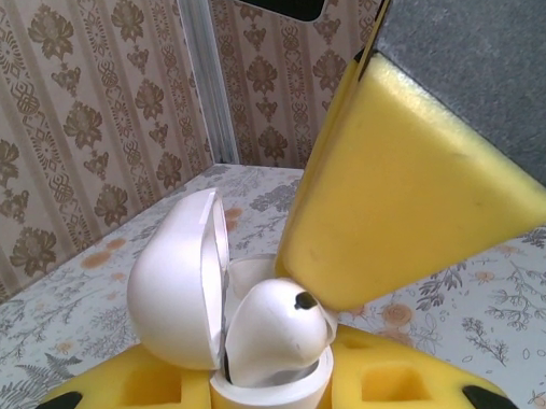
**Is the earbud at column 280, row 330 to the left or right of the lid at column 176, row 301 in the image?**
right

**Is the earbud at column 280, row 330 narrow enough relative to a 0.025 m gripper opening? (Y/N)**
Y

